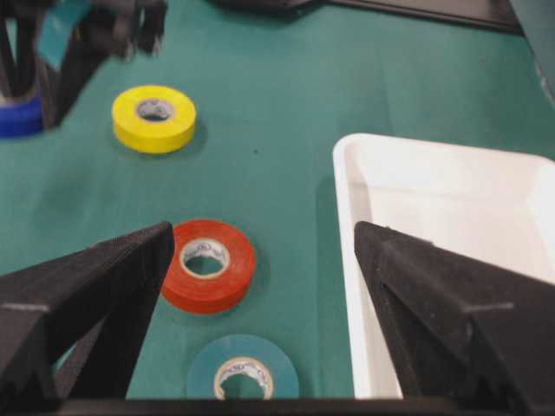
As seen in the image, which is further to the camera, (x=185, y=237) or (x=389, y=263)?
(x=185, y=237)

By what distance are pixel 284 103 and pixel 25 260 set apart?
0.912 feet

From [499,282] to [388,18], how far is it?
651mm

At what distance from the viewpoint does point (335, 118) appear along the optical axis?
1.789 ft

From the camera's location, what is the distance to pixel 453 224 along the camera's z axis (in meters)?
0.481

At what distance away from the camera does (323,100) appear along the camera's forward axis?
1.839ft

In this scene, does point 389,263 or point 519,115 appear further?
point 519,115

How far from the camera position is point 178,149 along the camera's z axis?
0.483m

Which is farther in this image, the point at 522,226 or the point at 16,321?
the point at 522,226

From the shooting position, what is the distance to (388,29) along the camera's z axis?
673 millimetres

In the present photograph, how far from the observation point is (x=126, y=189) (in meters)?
0.445

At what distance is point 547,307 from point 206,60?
52.4 centimetres

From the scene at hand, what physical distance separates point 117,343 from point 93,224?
31.3cm

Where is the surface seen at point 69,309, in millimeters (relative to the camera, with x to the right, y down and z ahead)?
(-34, 15, 92)

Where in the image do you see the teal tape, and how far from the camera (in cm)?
[242,374], 35.9 cm

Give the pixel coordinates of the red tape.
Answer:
(209, 264)

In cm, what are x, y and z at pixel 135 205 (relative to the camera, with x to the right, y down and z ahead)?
(-10.8, -0.8, 43.7)

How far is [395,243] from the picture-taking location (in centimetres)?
12.5

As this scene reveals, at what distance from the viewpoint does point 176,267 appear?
390 mm
